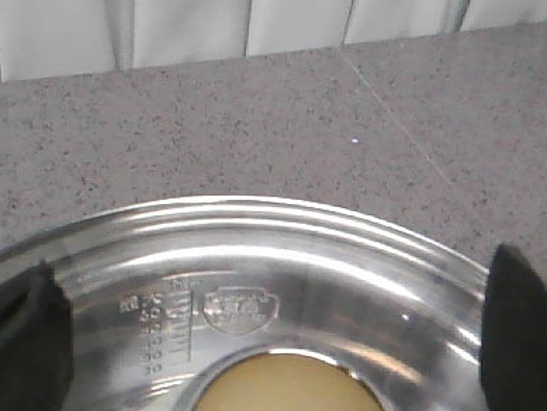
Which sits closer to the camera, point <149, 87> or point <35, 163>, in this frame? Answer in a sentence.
Comparing point <149, 87> and point <35, 163>, the smaller distance from the camera belongs to point <35, 163>.
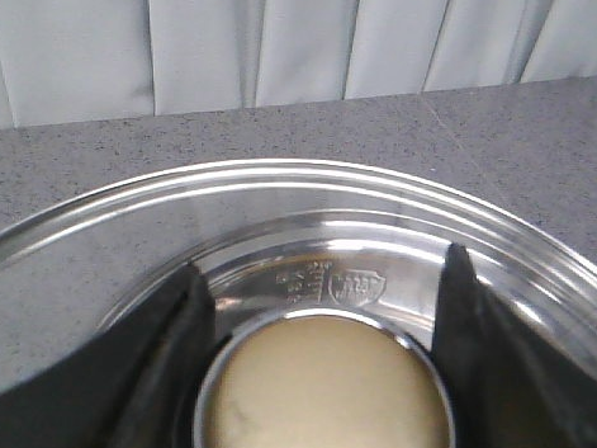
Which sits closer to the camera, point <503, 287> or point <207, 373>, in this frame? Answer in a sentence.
Comparing point <503, 287> and point <207, 373>, the smaller distance from the camera belongs to point <207, 373>.
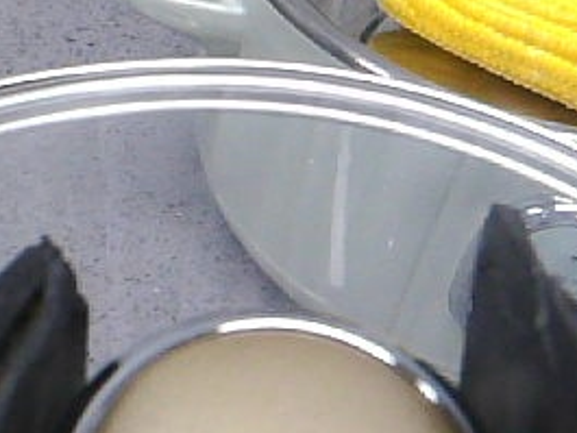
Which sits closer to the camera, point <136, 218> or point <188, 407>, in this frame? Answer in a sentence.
Comparing point <136, 218> and point <188, 407>, the smaller distance from the camera belongs to point <188, 407>.
